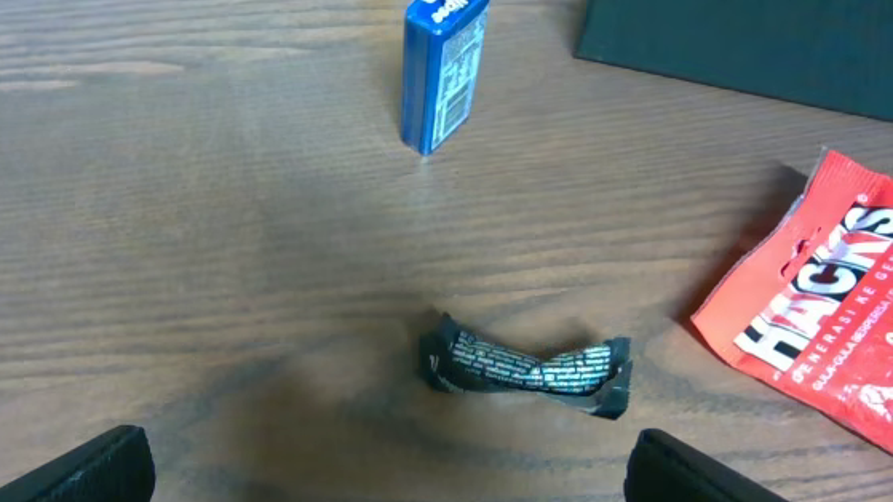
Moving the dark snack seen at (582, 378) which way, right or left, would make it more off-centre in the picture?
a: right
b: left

a

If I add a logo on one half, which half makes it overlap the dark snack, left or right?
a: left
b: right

b

